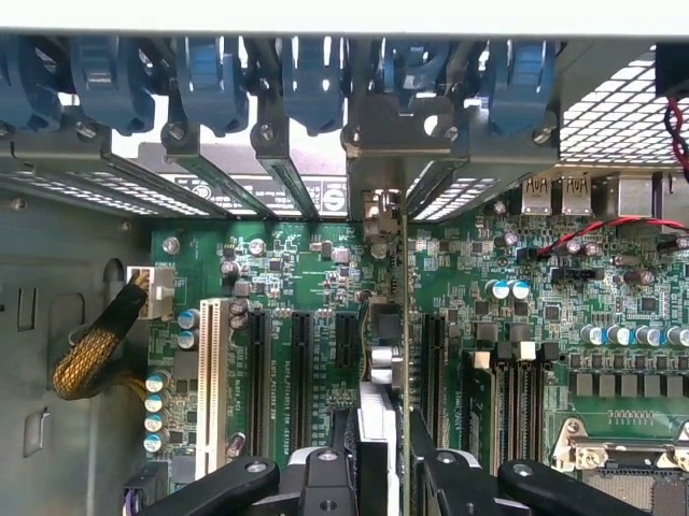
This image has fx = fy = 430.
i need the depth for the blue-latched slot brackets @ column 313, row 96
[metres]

roughly 0.082 m

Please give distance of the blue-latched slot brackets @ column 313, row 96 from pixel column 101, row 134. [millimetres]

roughly 51 mm

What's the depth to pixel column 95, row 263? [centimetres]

roughly 17.5 cm

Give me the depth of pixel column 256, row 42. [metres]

roughly 0.083 m

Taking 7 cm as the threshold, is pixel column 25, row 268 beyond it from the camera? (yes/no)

yes

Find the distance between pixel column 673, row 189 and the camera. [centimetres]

roughly 17.2 cm

